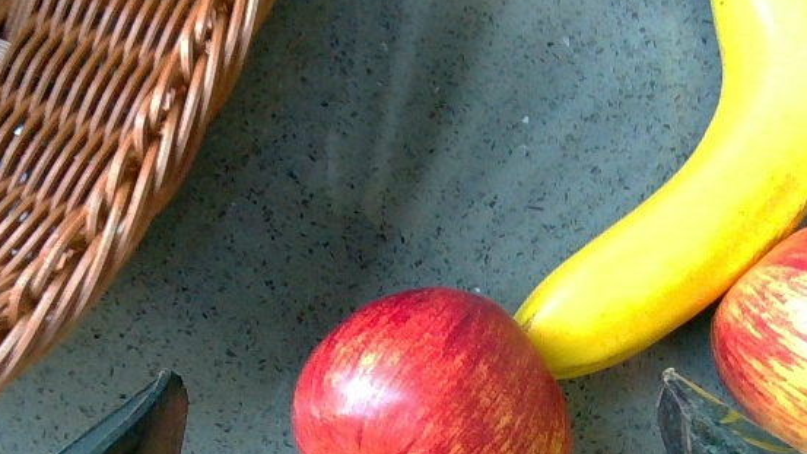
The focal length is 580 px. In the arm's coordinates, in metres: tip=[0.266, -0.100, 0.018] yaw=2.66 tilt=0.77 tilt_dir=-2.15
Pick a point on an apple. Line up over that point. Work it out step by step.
Apple: pixel (431, 419)
Spot straight below the gripper: (386, 396)
Gap right in the picture: about 0.009 m
Gap up in the picture: about -0.005 m
Picture right, in the arm's axes = (cos(yaw), sin(yaw)) = (cos(2.66), sin(2.66)) = (-0.886, 0.463)
Picture up, in the arm's axes = (-sin(yaw), cos(yaw)) = (-0.463, -0.886)
Move = gap right * picture right + gap up * picture up = 0.009 * (-0.886, 0.463) + (-0.005) * (-0.463, -0.886) = (-0.006, 0.009) m
Goal = tip + move = (0.266, -0.100) + (-0.006, 0.009) = (0.260, -0.091) m
Distance to move = sqrt((-0.006)^2 + 0.009^2) = 0.011 m
Already lined up (within 0.02 m)? 0.011 < 0.02, so yes
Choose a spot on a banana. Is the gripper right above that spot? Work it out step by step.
Banana: pixel (759, 168)
Spot straight below the gripper: (386, 396)
Gap right in the picture: about 0.122 m
Gap up in the picture: about 0.074 m
Picture right, in the arm's axes = (cos(yaw), sin(yaw)) = (cos(2.66), sin(2.66)) = (-0.886, 0.463)
Picture up, in the arm's axes = (-sin(yaw), cos(yaw)) = (-0.463, -0.886)
Move = gap right * picture right + gap up * picture up = 0.122 * (-0.886, 0.463) + 0.074 * (-0.463, -0.886) = (-0.142, -0.009) m
Goal = tip + move = (0.266, -0.100) + (-0.142, -0.009) = (0.124, -0.109) m
Distance to move = sqrt((-0.142)^2 + (-0.009)^2) = 0.142 m
Lined up (within 0.02 m)? 0.142 >= 0.02, so no
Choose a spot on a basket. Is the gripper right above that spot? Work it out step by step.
Basket: pixel (75, 43)
Spot straight below the gripper: (386, 396)
Gap right in the picture: about -0.106 m
Gap up in the picture: about 0.122 m
Picture right, in the arm's axes = (cos(yaw), sin(yaw)) = (cos(2.66), sin(2.66)) = (-0.886, 0.463)
Picture up, in the arm's axes = (-sin(yaw), cos(yaw)) = (-0.463, -0.886)
Move = gap right * picture right + gap up * picture up = -0.106 * (-0.886, 0.463) + 0.122 * (-0.463, -0.886) = (0.037, -0.157) m
Goal = tip + move = (0.266, -0.100) + (0.037, -0.157) = (0.303, -0.257) m
Distance to move = sqrt(0.037^2 + (-0.157)^2) = 0.161 m
Lined up (within 0.02 m)? 0.161 >= 0.02, so no
